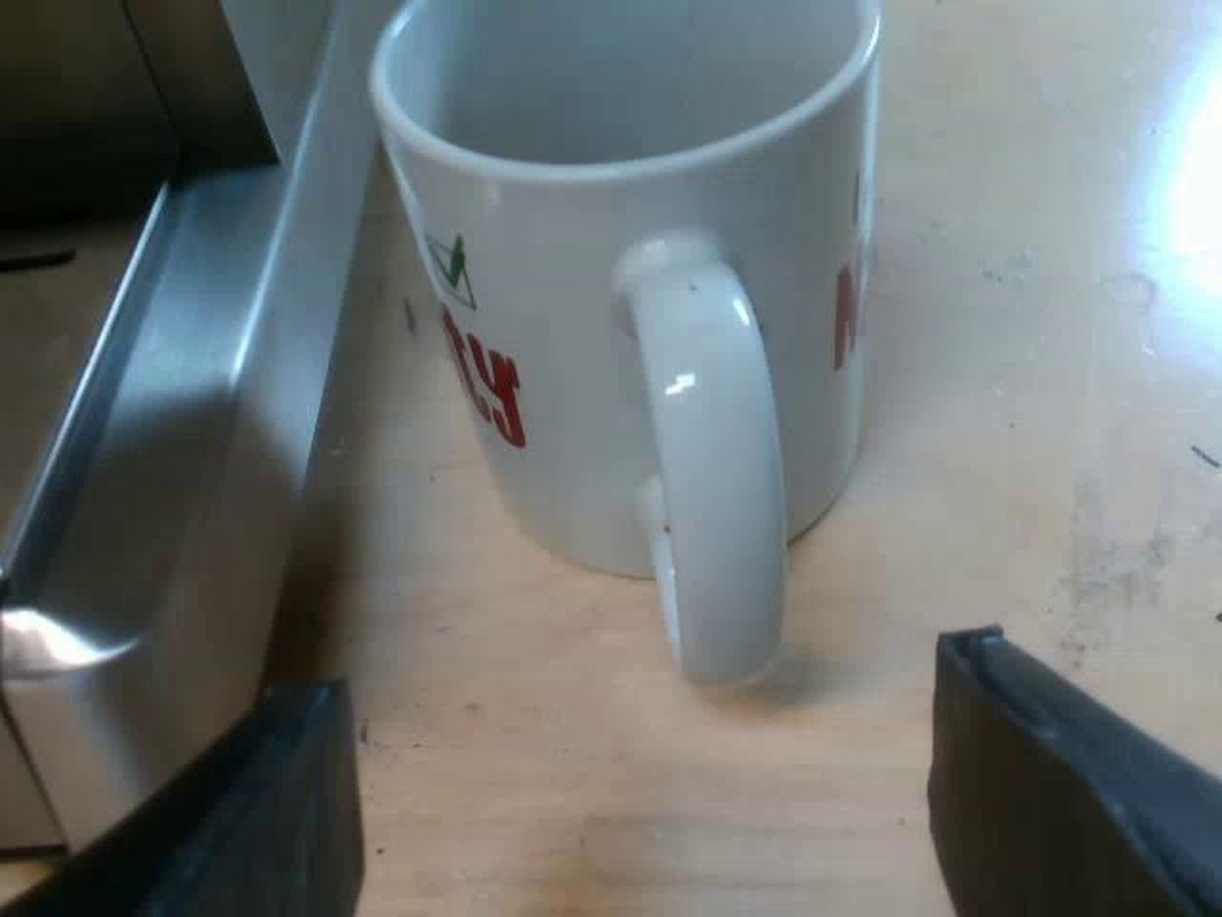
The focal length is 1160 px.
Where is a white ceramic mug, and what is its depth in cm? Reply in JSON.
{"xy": [634, 176], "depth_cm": 16.1}
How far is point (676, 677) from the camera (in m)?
0.22
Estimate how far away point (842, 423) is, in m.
0.23
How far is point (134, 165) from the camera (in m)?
0.24
